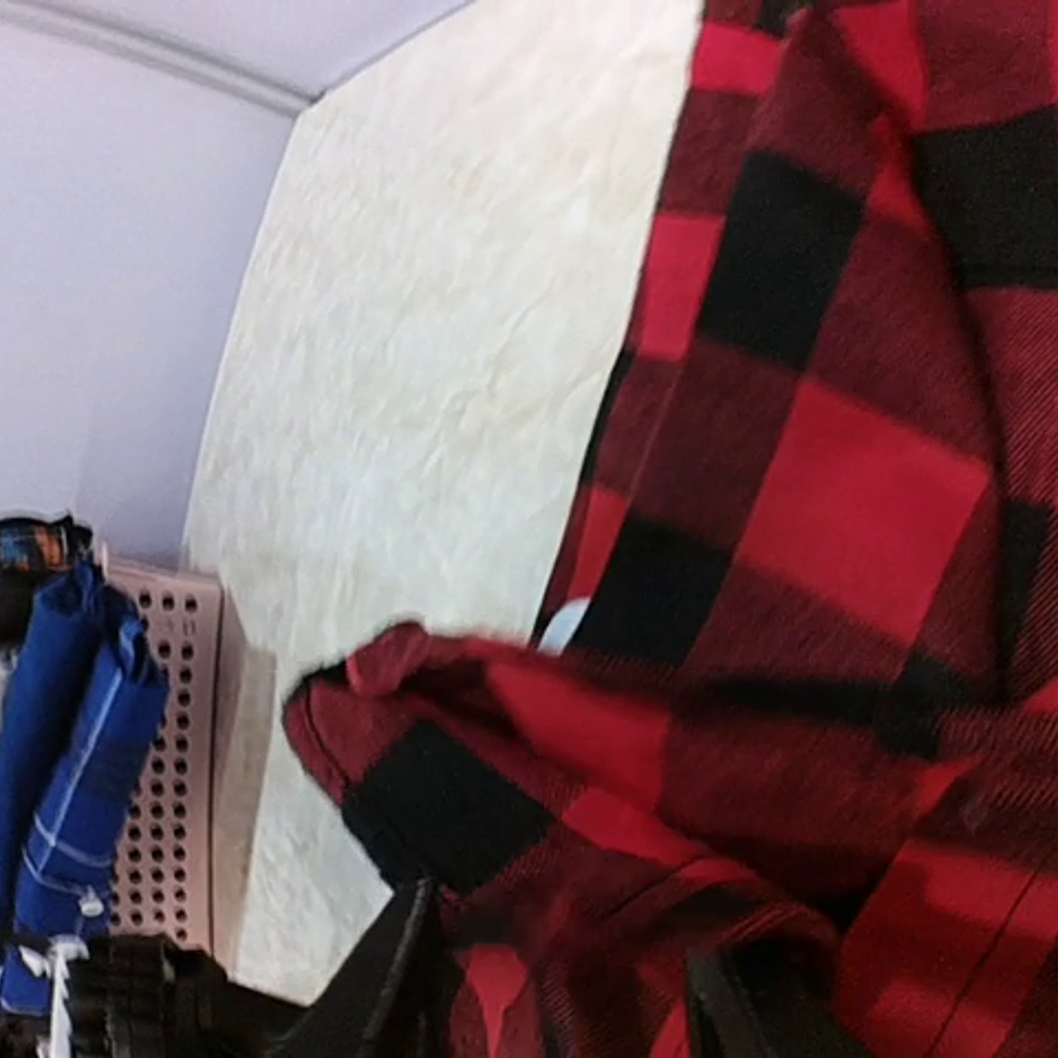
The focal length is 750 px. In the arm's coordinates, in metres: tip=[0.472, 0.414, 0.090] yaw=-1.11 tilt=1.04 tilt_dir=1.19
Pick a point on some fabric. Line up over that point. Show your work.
Fabric: at (893, 706)
Going straight down, the gripper lands at: (628, 897)
Error right in the picture ≈ 0.028 m
Error up in the picture ≈ 0.026 m
Picture right, in the arm's axes = (cos(yaw), sin(yaw)) = (cos(-1.11), sin(-1.11)) = (0.445, -0.896)
Picture up, in the arm's axes = (-sin(yaw), cos(yaw)) = (0.896, 0.445)
Move = error right × picture right + error up × picture up = 0.028 × (0.445, -0.896) + 0.026 × (0.896, 0.445) = (0.036, -0.014) m
New position = tip + move = (0.472, 0.414) + (0.036, -0.014) = (0.508, 0.400) m
Length of the move = √(0.036² + (-0.014)²) = 0.039 m
Lined up to begin with (within 0.02 m)? 0.039 ≥ 0.02, so no
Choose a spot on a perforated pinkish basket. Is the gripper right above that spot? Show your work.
Perforated pinkish basket: at (164, 854)
Going straight down, the gripper lands at: (628, 897)
Error right in the picture ≈ -0.425 m
Error up in the picture ≈ -0.064 m (measured parallel to the ground, though from here the point appears above the landing spot)
Picture right, in the arm's axes = (cos(yaw), sin(yaw)) = (cos(-1.11), sin(-1.11)) = (0.445, -0.896)
Picture up, in the arm's axes = (-sin(yaw), cos(yaw)) = (0.896, 0.445)
Move = error right × picture right + error up × picture up = -0.425 × (0.445, -0.896) + (-0.064) × (0.896, 0.445) = (-0.246, 0.352) m
New position = tip + move = (0.472, 0.414) + (-0.246, 0.352) = (0.226, 0.766) m
Length of the move = √((-0.246)² + 0.352²) = 0.429 m
Lined up (within 0.02 m)? 0.429 ≥ 0.02, so no
